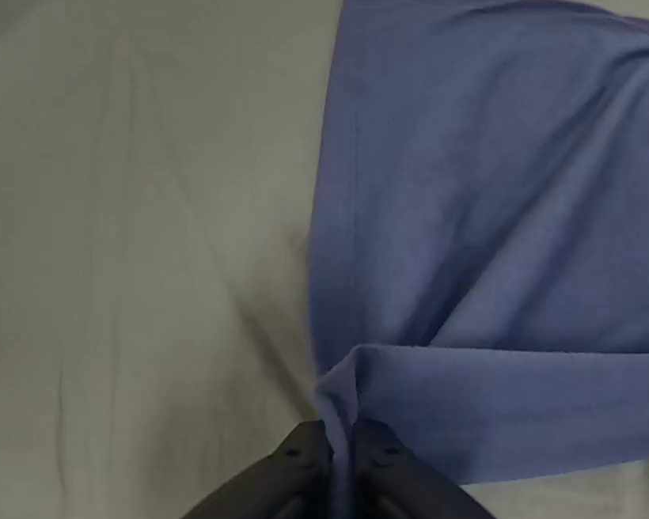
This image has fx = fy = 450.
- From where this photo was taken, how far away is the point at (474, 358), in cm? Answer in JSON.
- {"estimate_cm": 13.9}
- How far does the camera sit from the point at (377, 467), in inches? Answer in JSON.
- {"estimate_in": 3.4}
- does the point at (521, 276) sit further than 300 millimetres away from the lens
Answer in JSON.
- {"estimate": false}
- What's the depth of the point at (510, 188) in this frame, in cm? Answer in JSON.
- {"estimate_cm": 20.9}
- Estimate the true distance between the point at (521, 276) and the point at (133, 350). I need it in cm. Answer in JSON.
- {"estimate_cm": 16.8}
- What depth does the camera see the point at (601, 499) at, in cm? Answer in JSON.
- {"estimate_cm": 13.3}
